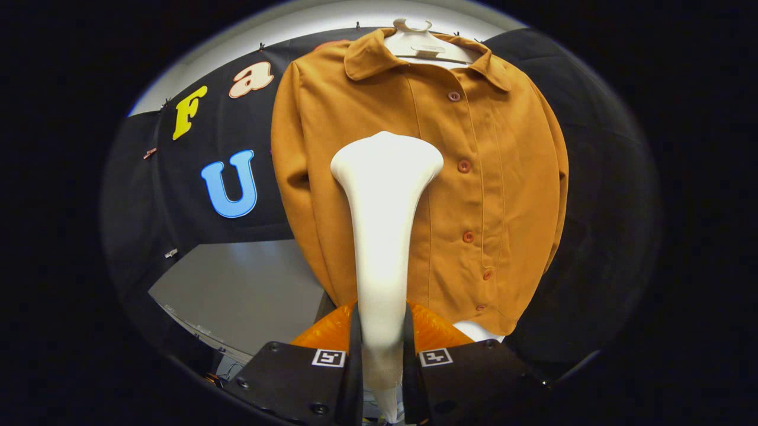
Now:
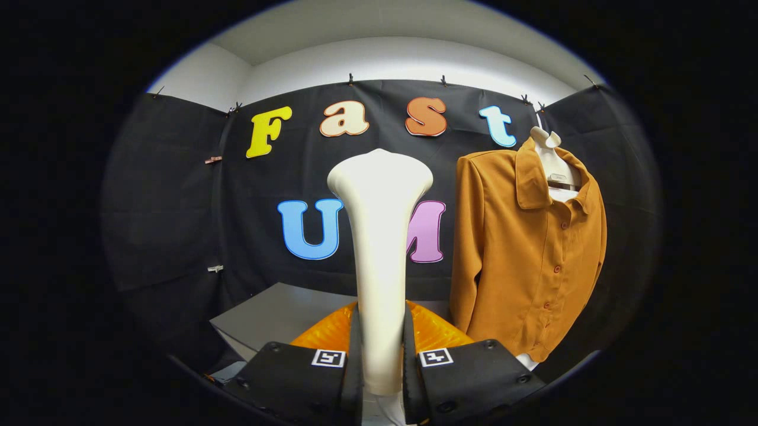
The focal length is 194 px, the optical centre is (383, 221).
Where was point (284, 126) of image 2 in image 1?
[201, 102]
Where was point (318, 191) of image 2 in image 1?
[231, 148]
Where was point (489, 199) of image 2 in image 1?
[305, 85]
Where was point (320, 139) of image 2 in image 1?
[229, 102]
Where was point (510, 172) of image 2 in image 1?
[341, 54]
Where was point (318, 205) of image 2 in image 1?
[232, 160]
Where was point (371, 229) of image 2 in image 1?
moved
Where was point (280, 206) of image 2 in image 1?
[203, 172]
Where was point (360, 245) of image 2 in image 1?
moved
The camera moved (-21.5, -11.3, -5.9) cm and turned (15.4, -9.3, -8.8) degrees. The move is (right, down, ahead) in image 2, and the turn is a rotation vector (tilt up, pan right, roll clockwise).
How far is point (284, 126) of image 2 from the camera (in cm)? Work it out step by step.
In image 1: (201, 102)
Lens distortion: too large to triangulate
Depth by eye: about 78.3 cm
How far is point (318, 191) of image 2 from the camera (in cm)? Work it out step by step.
In image 1: (231, 148)
Lens distortion: too large to triangulate
Depth by eye: about 81.4 cm
